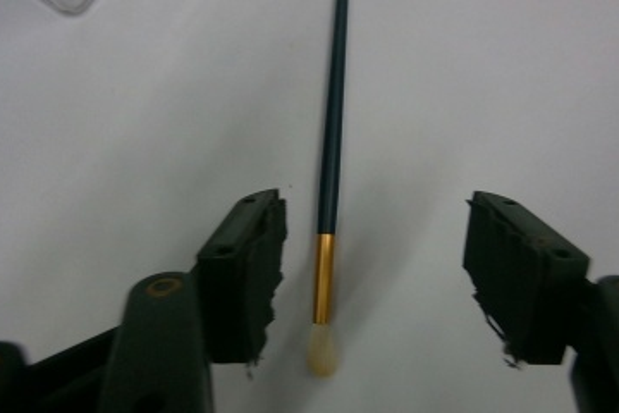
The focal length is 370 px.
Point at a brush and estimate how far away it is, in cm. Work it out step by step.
Location: (320, 350)
Edges: (321, 376), (332, 40)
Apparent size = √((332 − 321)² + (376 − 40)²) = 336 px
True size ≈ 14.2 cm
Distance from the camera = focal length × true size / apparent size = 370 × 14.2 / 336 = 15.6 cm
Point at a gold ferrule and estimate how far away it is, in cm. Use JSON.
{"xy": [325, 238], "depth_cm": 15.1}
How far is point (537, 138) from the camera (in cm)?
16.5
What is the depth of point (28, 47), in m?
0.158
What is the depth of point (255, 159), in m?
0.158
